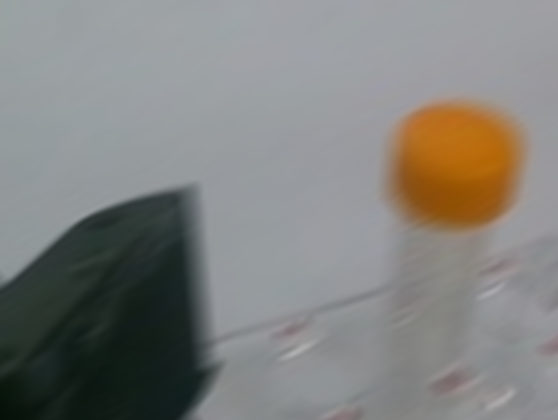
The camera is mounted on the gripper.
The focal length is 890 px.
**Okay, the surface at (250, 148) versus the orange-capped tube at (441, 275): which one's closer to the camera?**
orange-capped tube at (441, 275)

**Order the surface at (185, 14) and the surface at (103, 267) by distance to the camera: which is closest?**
surface at (103, 267)

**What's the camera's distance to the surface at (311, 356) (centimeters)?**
17.3

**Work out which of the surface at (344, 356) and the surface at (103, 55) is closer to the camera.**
surface at (344, 356)

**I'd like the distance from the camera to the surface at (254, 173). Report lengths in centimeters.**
32.4

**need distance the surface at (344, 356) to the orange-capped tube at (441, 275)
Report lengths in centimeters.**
3.1

